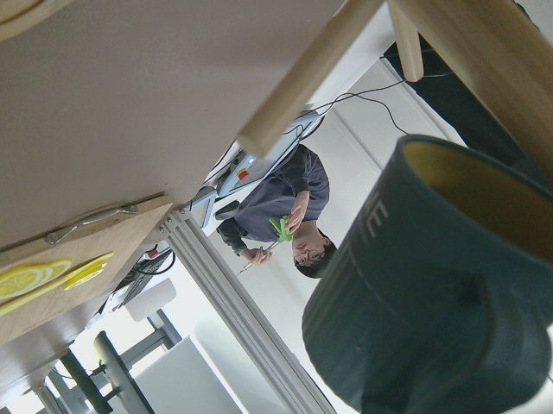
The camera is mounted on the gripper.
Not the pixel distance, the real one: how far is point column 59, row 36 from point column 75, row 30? About 1cm, straight-line.
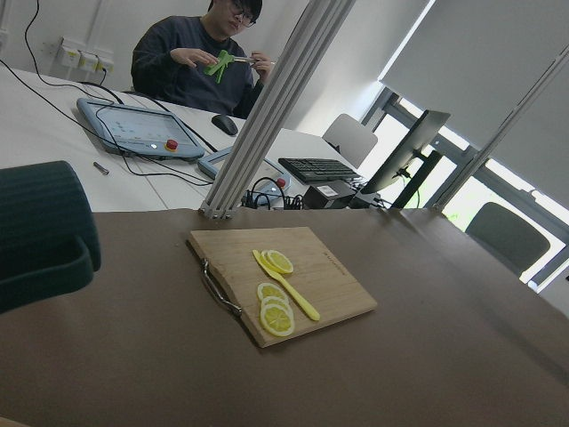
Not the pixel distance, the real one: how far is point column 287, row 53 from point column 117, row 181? About 51cm, straight-line.
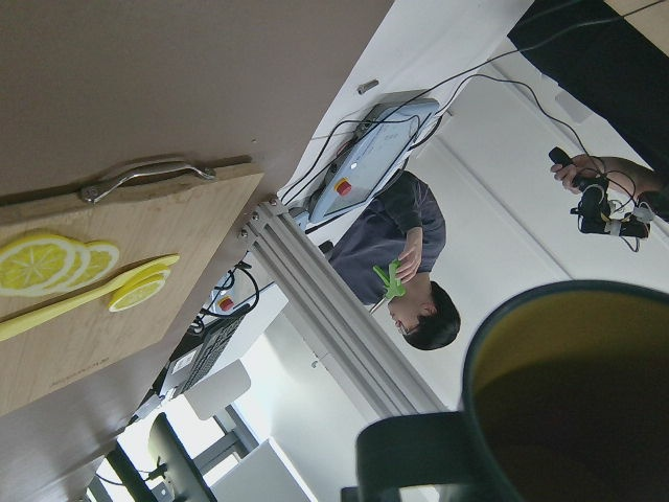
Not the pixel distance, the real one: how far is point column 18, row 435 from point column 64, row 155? About 52cm, straight-line.
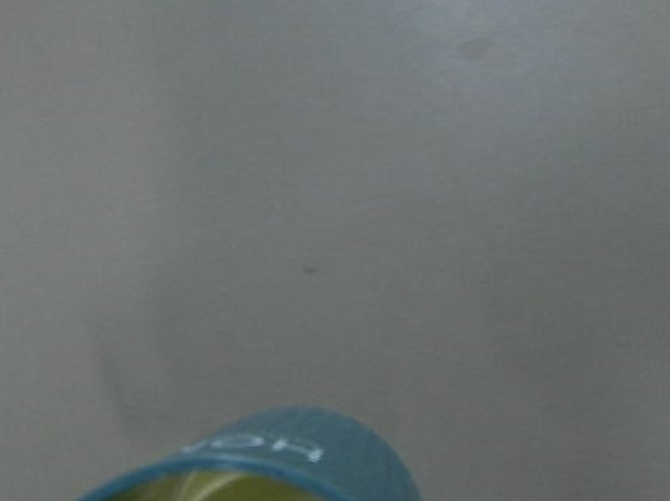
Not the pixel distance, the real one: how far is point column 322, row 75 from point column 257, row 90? About 3cm, straight-line.
